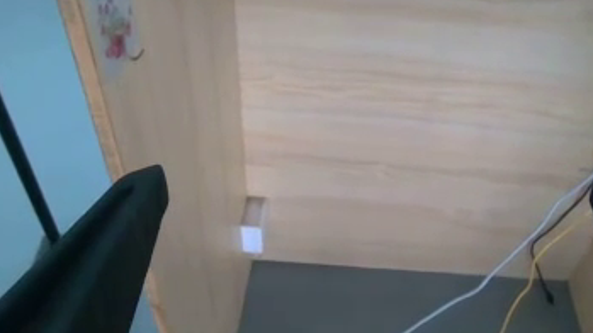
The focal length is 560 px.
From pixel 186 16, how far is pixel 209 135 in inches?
7.54

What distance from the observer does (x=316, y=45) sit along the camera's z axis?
0.92 m

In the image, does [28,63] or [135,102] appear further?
[28,63]

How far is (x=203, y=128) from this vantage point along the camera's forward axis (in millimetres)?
733

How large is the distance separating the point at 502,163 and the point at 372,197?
25.9 centimetres

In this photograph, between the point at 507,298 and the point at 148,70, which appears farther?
the point at 507,298

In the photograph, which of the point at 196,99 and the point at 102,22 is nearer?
the point at 102,22

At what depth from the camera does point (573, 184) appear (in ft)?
3.53

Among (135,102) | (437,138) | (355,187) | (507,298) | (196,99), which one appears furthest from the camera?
(507,298)

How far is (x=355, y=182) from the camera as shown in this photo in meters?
1.11

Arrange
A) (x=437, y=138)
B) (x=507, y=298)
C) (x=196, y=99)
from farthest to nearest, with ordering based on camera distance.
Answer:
(x=507, y=298), (x=437, y=138), (x=196, y=99)

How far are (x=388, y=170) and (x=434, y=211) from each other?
152 mm

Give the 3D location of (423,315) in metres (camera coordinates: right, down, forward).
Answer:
(0.279, 0.325, 1.202)

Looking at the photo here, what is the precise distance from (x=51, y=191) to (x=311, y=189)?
61.0 centimetres

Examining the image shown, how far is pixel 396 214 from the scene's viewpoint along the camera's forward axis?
3.837 feet

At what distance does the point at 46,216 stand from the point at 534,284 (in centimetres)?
102.3

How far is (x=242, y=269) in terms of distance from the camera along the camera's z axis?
1.15 m

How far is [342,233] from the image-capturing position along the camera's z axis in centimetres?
121.9

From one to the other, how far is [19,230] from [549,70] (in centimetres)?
116.0

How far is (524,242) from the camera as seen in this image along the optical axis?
1.20 metres

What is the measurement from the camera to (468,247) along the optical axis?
1.23 m

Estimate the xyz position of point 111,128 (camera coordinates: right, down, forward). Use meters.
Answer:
(-0.133, -0.026, 0.432)

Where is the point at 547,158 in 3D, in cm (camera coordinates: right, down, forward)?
(47.4, -1.3, 103.9)
